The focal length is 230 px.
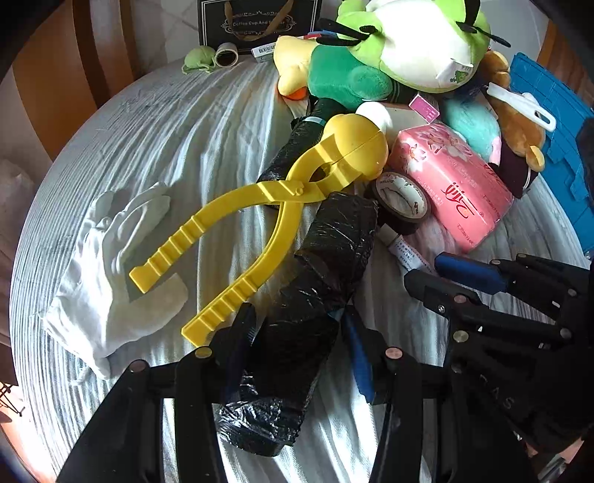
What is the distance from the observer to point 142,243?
0.13 meters

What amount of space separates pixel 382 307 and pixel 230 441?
0.11 metres

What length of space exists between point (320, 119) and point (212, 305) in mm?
166

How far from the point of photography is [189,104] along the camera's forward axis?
9.18 inches

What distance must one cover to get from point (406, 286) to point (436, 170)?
95 mm

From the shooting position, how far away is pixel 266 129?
0.20 metres

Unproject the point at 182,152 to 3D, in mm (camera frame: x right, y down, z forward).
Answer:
(-107, -93, 182)

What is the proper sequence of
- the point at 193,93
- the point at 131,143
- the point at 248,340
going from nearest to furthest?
the point at 248,340
the point at 131,143
the point at 193,93

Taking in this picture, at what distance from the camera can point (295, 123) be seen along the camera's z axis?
0.20 m

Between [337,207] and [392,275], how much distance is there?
5.9cm

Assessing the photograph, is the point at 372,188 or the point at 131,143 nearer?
the point at 372,188

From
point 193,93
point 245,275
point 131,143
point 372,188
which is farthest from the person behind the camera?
point 193,93

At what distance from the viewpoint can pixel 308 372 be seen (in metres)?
0.09

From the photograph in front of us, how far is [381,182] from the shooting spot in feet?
0.55

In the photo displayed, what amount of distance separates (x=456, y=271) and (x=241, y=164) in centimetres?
18.3

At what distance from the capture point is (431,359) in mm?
113

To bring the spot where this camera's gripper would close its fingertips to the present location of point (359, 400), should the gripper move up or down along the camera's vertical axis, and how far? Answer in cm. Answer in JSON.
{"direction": "down", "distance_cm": 4.5}

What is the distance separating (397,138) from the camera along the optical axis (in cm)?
16.4

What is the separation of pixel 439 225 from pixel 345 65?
0.17 meters

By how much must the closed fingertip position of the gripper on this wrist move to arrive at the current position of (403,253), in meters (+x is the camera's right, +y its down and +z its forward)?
(0.072, -0.033, 0.010)

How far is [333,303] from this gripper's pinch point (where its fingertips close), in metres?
0.04

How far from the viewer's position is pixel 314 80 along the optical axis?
18.5cm

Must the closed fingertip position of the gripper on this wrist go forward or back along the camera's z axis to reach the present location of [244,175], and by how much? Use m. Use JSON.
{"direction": "forward", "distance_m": 0.040}

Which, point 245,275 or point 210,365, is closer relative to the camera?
point 210,365

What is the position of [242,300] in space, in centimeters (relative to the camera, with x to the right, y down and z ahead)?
(-2.6, 2.4, 10.7)

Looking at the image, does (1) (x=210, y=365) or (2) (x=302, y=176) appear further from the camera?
(2) (x=302, y=176)

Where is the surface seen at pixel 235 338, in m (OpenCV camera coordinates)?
(-0.023, 0.034, 0.082)
